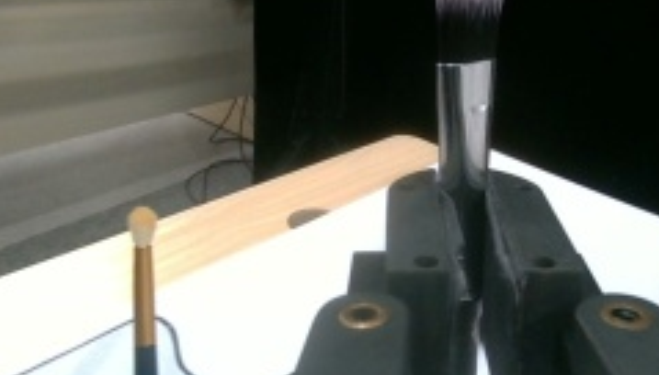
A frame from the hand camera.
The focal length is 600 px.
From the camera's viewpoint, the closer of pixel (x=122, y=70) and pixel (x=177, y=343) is pixel (x=177, y=343).
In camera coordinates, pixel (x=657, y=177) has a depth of 116 cm.
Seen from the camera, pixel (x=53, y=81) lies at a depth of 149 cm.
